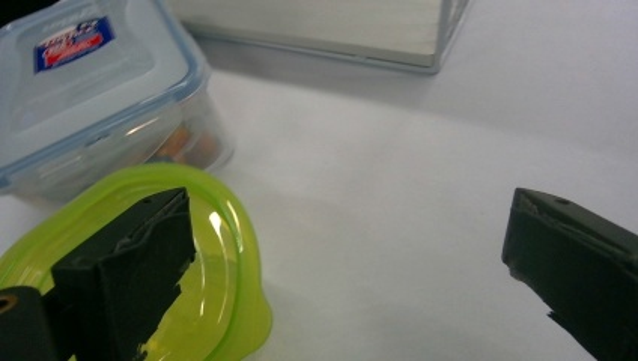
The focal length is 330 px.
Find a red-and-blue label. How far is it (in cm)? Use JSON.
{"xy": [72, 41], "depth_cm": 21.3}
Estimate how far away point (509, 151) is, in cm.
19.2
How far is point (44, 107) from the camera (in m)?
0.176
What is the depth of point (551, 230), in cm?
7.2
